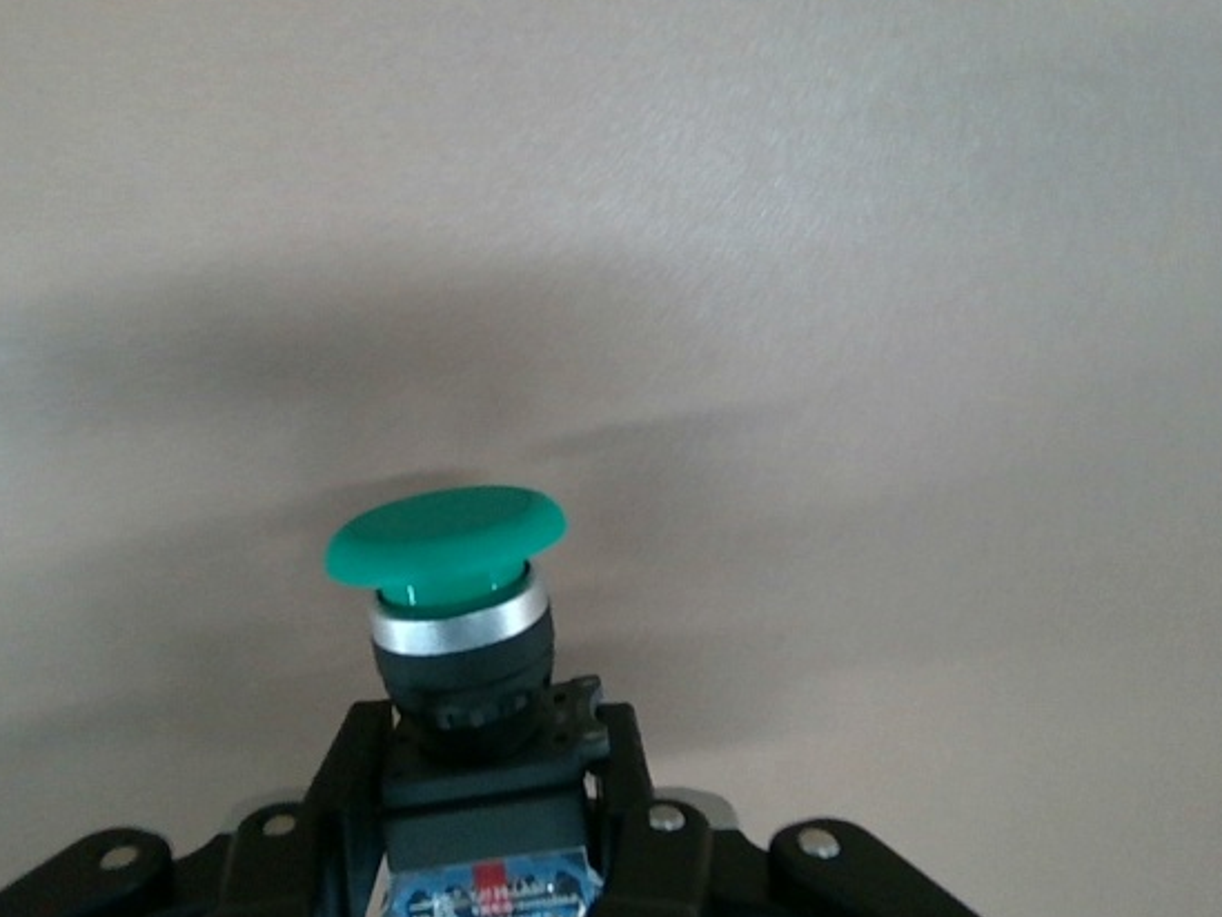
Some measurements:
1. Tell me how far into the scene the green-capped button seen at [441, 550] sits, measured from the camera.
Approx. 133 millimeters.
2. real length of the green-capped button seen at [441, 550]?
Approx. 38 millimeters.
